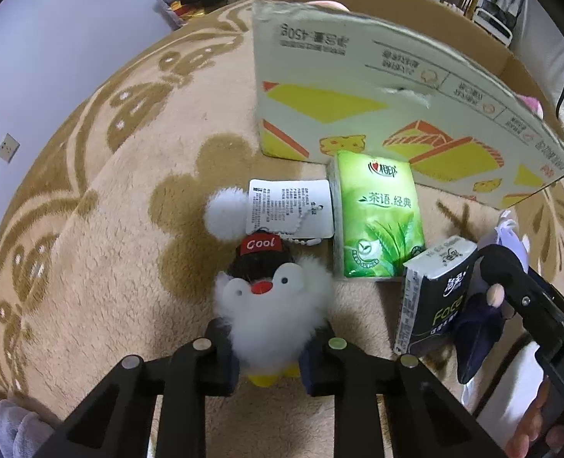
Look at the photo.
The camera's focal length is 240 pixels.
Between the point at (93,134) and the point at (314,331), the one that comes first in depth is the point at (314,331).
The camera is separated from the point at (428,105) by 86 millimetres.
Relative to the camera, the point at (126,183) sits at a depth of 145 millimetres.
